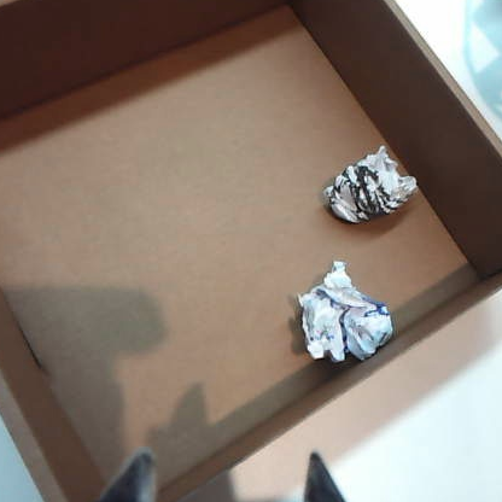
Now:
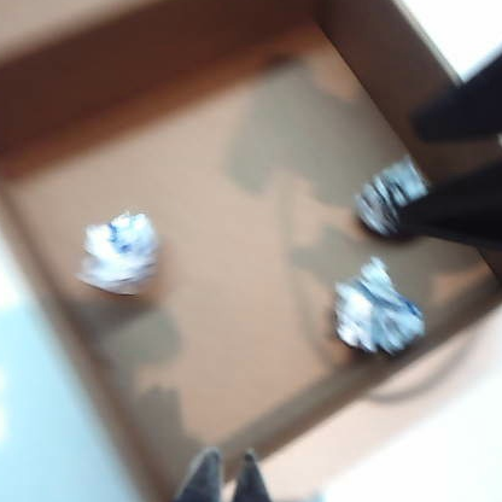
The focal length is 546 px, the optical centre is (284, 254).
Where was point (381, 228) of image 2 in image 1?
[352, 217]
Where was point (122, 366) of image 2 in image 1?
[67, 370]
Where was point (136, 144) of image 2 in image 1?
[88, 129]
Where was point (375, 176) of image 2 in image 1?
[345, 163]
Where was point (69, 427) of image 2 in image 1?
[6, 438]
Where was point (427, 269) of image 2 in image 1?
[402, 265]
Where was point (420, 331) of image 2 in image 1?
[391, 331]
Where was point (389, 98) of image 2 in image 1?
[361, 82]
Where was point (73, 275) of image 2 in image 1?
[14, 271]
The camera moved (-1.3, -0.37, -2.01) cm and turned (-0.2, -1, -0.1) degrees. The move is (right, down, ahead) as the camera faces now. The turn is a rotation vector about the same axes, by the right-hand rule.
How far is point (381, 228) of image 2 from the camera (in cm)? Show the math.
Match in image 1: (352, 217)
Lens distortion: small
Corrected for the turn = (352, 217) rotated by (0.2, 1, 0.1) degrees = (362, 215)
Shift in x = 362 - 381 = -19 px
Pixels from centre = 362 - 284 = 78 px
Depth = (focal length * move right - pixels from centre * move ahead) / shift = (546 * (-1.3) - 78 * (-2.01)) / (-19) = (-709.8 - (-156.78)) / (-19) = -553.02 / (-19) = 29.1 cm
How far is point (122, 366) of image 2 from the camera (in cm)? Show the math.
Match in image 1: (67, 370)
Lens distortion: small
Corrected for the turn = (67, 370) rotated by (0.2, 1, 0.1) degrees = (78, 367)
Shift in x = 78 - 122 = -44 px
Pixels from centre = 78 - 284 = -206 px
Depth = (focal length * move right - pixels from centre * move ahead) / shift = (546 * (-1.3) - (-206) * (-2.01)) / (-44) = (-709.8 - 414.06) / (-44) = -1123.86 / (-44) = 25.5 cm
